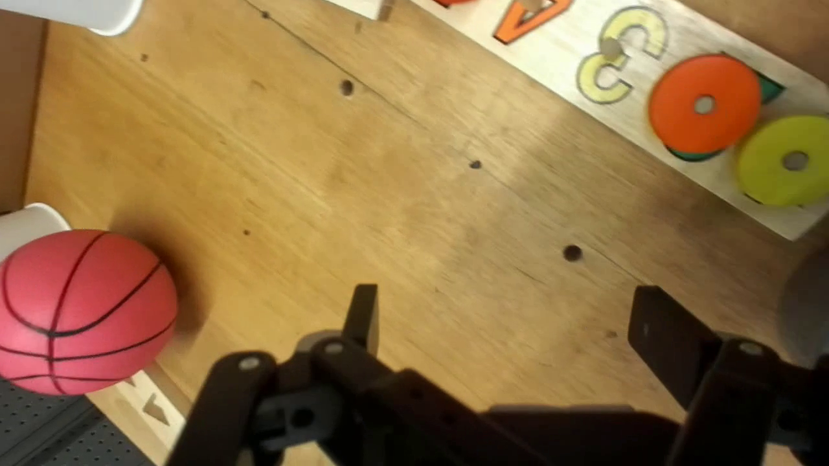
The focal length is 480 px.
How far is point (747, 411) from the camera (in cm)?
8.7
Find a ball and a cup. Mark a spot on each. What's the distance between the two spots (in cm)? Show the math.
Ball: at (85, 310), depth ≈ 30.1 cm
Cup: at (29, 224), depth ≈ 40.6 cm
Offset across the image ≈ 13.3 cm
Depth offset = 40.6 - 30.1 = 10.5 cm
Distance = sqrt(offset across the image^2 + depth offset^2) = sqrt(13.3^2 + 10.5^2) = 16.9 cm
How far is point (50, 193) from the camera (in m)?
0.43
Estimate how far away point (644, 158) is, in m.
0.23
